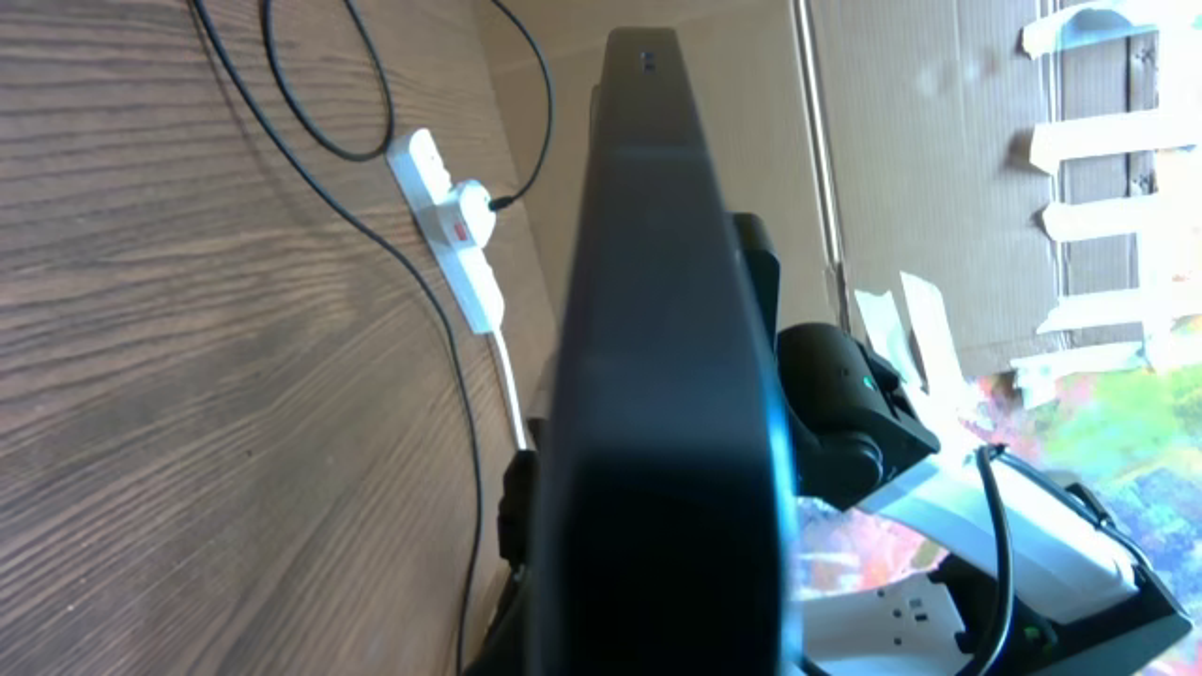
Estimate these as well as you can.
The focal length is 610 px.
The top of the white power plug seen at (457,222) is 5.3 cm above the tabletop.
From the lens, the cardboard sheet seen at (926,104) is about 81.7 cm away.
